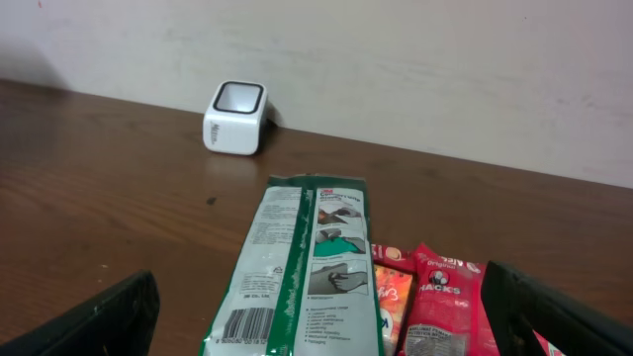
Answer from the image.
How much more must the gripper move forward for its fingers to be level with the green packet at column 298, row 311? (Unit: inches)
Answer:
4.5 inches
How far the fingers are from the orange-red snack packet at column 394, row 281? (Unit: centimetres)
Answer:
21.0 centimetres
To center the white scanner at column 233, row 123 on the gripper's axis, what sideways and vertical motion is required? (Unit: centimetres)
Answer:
12.6 centimetres left, then 5.9 centimetres down
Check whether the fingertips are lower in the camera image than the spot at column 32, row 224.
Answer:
yes
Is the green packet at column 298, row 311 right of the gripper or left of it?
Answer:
left
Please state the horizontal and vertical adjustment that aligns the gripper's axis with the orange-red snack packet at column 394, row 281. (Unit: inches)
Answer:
2.8 inches right, then 5.2 inches down
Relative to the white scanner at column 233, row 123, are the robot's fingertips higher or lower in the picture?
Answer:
lower
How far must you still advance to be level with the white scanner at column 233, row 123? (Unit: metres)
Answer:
0.413 metres
